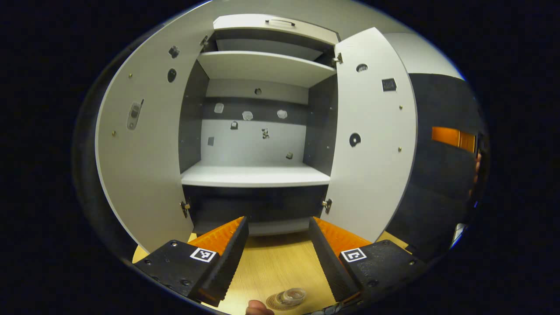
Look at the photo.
[request] Which is further off, the counter seen at [271, 262] or the surface at [210, 140]?
[reply] The surface at [210, 140]
[request] Distance of the surface at [251, 129] from the lens?
[reply] 23.1 in
[request] What distance is the surface at [214, 183] from the camera at?
[reply] 12.8 in
[request] Is the surface at [229, 145] nearer to the point the photo was taken from than the surface at [374, 221]? Yes or no?
[reply] No
[request] Would the surface at [226, 125] be more than 9 in from the camera in this shot? Yes or no?
[reply] Yes
[request] please estimate depth for the surface at [379, 240]
[reply] 14.7 in
[request] Could you tell me how far apart the counter seen at [271, 262] and the surface at [379, 240] really are?
[reply] 17.4 in
[request] Report the point-to-point distance between the surface at [226, 125] and the surface at [214, 183].
[reply] 13.2 in
